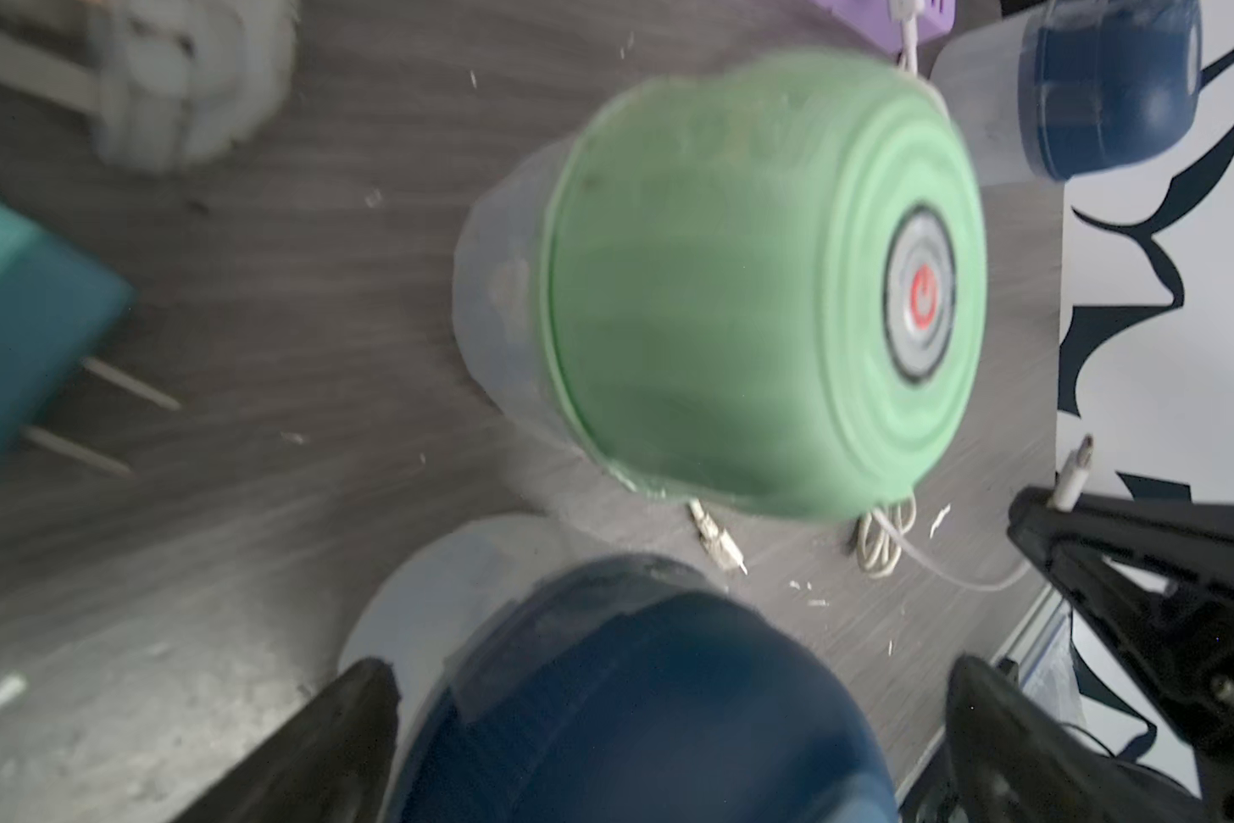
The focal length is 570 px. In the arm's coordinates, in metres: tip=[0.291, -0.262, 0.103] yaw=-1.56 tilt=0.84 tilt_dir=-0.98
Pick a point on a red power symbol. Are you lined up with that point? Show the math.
Red power symbol: at (922, 297)
Where the gripper would land if it went straight down: (658, 693)
Gap right in the picture ~ 0.034 m
Gap up in the picture ~ 0.062 m
Picture right, in the arm's axes = (cos(yaw), sin(yaw)) = (cos(-1.56), sin(-1.56)) = (0.011, -1.000)
Picture up, in the arm's axes = (-sin(yaw), cos(yaw)) = (1.000, 0.011)
Move = gap right * picture right + gap up * picture up = 0.034 * (0.011, -1.000) + 0.062 * (1.000, 0.011) = (0.062, -0.033) m
New position = tip + move = (0.291, -0.262) + (0.062, -0.033) = (0.353, -0.295) m
Length of the move = sqrt(0.062**2 + (-0.033)**2) = 0.070 m
Lined up (within 0.02 m)? 0.070 >= 0.02, so no
